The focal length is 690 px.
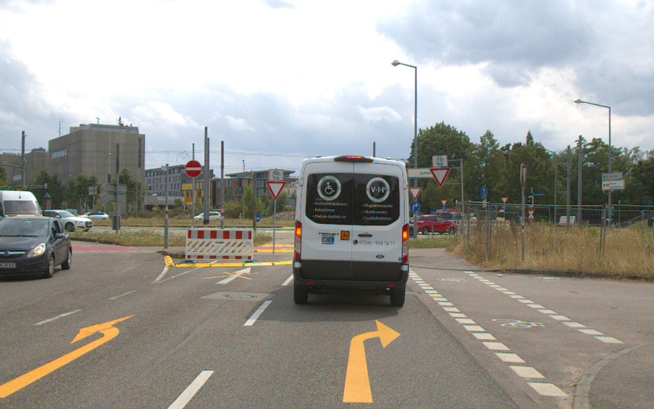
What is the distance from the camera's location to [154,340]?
28.4 feet

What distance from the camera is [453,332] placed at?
9.50 meters

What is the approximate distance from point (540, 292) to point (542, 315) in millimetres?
3747

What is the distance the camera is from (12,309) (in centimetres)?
1161

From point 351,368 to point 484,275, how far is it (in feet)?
43.3

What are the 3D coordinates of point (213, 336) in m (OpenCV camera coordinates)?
(-1.47, 1.62, 8.97)

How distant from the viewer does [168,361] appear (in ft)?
24.3

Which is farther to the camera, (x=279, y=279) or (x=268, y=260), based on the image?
(x=268, y=260)

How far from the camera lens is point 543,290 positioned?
1580 cm

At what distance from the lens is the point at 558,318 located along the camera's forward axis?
11.3 meters

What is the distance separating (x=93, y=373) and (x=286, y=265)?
15221mm

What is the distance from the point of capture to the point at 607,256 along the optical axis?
64.7ft

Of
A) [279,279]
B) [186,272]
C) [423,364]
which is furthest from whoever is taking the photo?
[186,272]

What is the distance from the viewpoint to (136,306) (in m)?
12.1

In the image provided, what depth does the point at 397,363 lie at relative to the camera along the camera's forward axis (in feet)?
23.9

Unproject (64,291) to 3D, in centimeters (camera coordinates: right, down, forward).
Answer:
(-539, 170, 1436)

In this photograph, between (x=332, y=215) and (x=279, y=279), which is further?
(x=279, y=279)

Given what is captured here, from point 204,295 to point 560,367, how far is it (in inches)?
312

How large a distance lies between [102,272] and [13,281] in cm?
252

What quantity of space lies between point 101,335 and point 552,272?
14.5 metres

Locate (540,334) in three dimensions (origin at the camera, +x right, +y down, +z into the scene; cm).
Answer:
(299, 173, 959)

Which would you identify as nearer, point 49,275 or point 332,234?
point 332,234

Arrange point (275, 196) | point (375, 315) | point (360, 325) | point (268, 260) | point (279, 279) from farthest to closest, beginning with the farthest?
point (275, 196) → point (268, 260) → point (279, 279) → point (375, 315) → point (360, 325)
